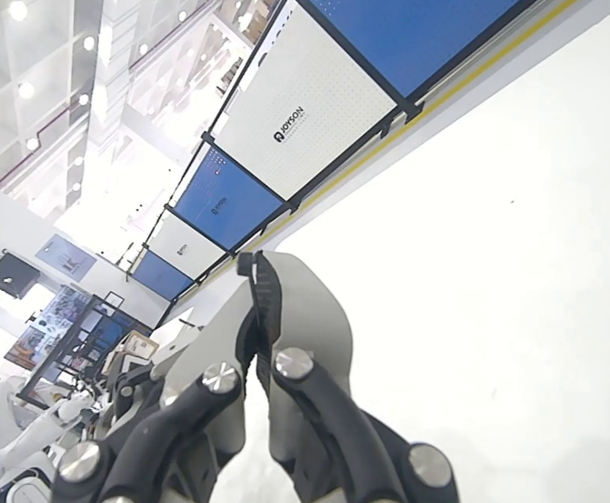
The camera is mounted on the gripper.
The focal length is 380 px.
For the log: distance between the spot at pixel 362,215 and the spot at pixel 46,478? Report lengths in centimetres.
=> About 162.0 cm.
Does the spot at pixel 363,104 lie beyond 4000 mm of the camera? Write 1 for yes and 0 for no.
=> 0
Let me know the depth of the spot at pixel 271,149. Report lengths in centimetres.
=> Roughly 302.0 cm.
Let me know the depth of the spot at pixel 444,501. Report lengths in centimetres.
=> Close to 6.3 cm.
